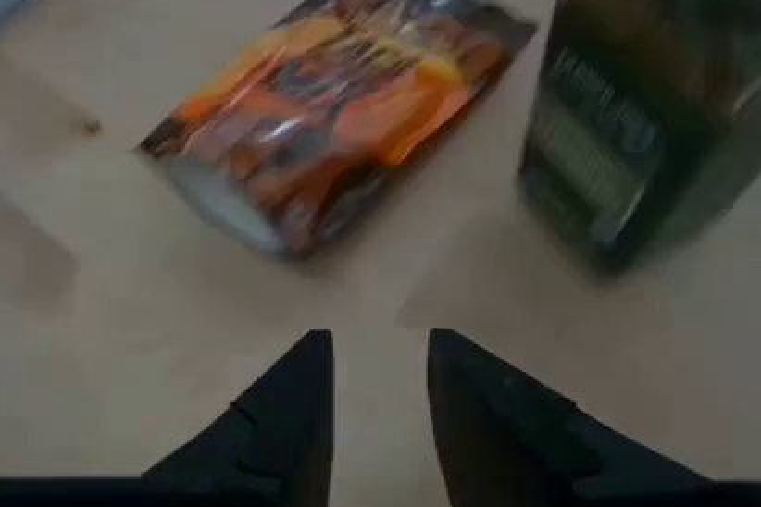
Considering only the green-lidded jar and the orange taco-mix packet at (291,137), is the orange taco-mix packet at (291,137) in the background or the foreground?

The background

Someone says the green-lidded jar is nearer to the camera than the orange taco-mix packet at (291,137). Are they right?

Yes

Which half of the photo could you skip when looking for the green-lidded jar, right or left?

Left

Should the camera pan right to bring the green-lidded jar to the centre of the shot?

Yes

